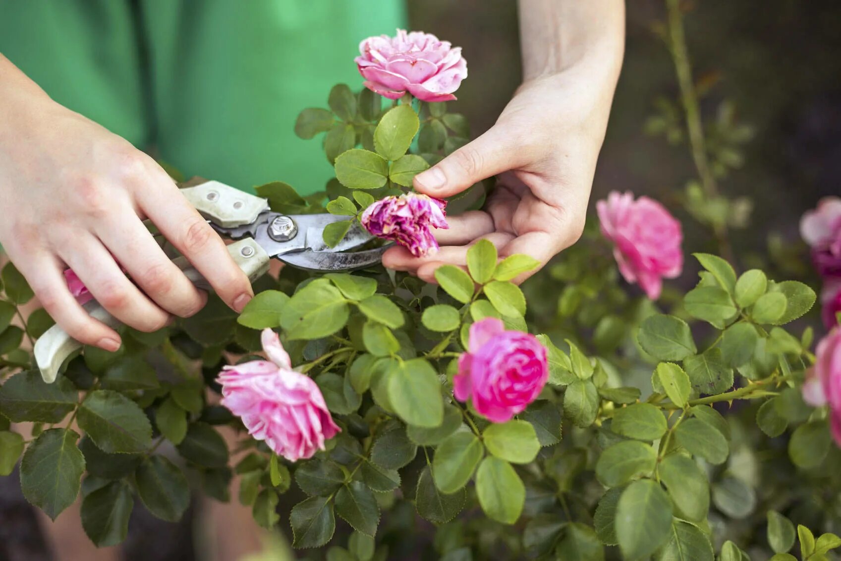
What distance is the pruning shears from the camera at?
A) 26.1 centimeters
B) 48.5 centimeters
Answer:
B
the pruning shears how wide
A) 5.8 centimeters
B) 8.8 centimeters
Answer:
A
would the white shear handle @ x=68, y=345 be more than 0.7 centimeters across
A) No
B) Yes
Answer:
B
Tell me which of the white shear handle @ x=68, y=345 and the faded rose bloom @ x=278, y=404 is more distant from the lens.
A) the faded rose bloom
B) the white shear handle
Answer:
B
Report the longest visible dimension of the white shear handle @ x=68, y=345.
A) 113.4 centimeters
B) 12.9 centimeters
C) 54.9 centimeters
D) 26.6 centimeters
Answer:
B
